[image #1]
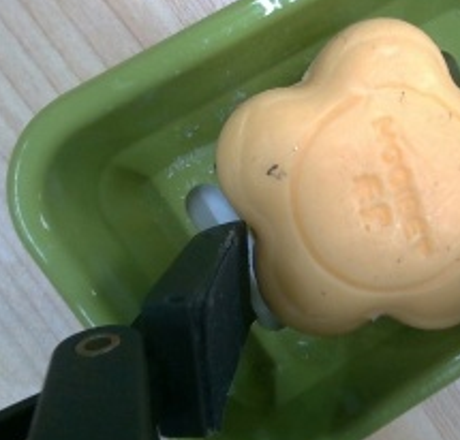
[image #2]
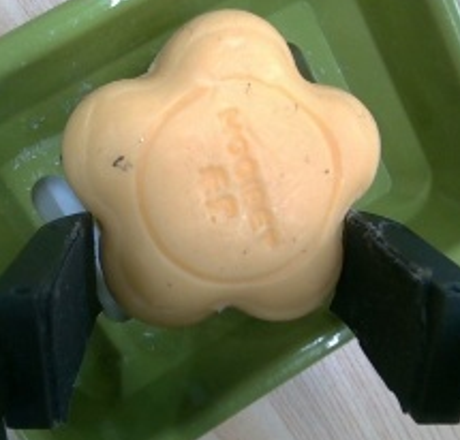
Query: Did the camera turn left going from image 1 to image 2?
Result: no
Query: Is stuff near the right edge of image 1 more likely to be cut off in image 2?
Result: no
